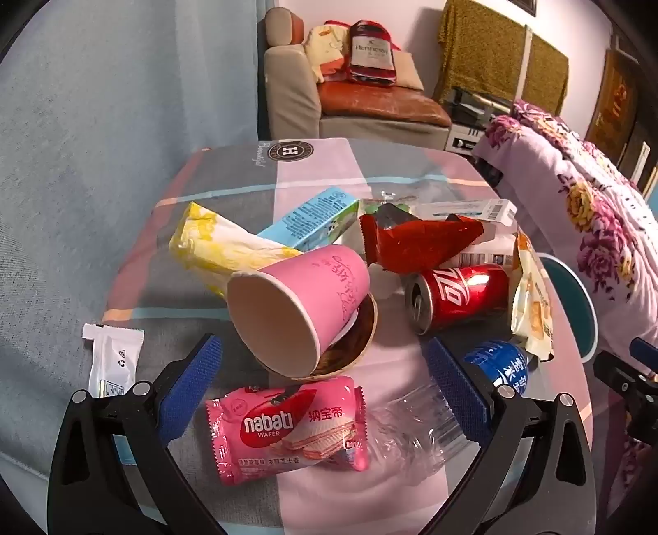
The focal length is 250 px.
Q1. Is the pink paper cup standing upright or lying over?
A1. The pink paper cup is tipped over on its side.

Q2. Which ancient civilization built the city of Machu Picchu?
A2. The Inca built Machu Picchu.

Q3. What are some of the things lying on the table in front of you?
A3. Paper cup, drink can, plastic bottle, wrappers, cartons

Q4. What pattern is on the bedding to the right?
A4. Large flowers

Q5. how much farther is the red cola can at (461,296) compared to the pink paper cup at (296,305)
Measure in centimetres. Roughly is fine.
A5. About 6 cm

